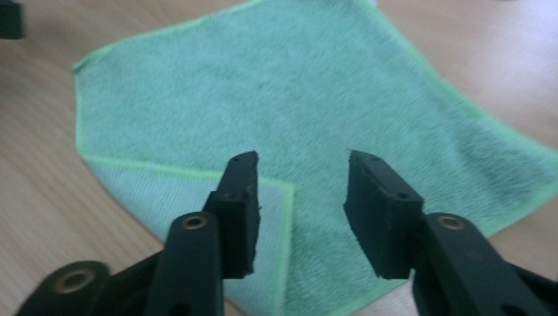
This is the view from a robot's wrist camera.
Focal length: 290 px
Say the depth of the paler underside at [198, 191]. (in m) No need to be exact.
approximately 0.17 m
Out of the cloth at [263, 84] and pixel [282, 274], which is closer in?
pixel [282, 274]
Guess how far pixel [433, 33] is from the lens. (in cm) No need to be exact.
approximately 22 cm
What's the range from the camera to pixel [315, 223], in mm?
approximately 159 mm
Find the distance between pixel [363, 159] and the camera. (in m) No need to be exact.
approximately 0.09 m
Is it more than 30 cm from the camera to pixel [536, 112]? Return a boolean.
false
